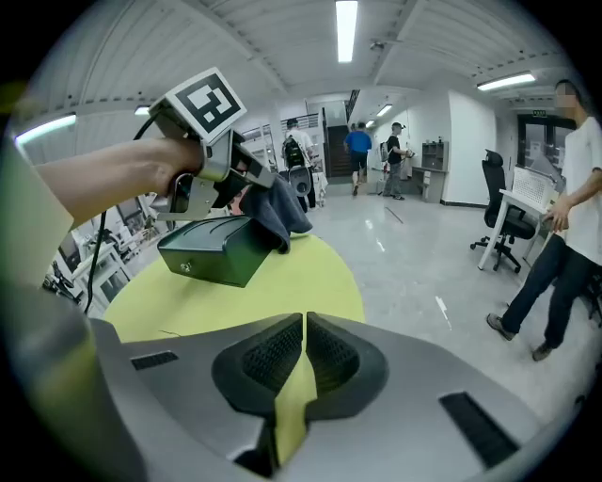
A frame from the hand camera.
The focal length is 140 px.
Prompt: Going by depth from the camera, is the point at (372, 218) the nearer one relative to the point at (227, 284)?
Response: nope

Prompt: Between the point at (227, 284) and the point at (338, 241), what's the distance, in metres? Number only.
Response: 1.547

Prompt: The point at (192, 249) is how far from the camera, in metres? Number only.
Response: 0.212

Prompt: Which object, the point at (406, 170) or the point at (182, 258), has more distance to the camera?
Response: point at (406, 170)

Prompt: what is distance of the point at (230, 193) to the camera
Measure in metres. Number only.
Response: 0.202

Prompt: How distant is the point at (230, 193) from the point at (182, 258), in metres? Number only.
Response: 0.167

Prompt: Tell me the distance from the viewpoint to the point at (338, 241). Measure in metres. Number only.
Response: 1.682

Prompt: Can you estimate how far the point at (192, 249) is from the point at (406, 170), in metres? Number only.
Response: 4.810

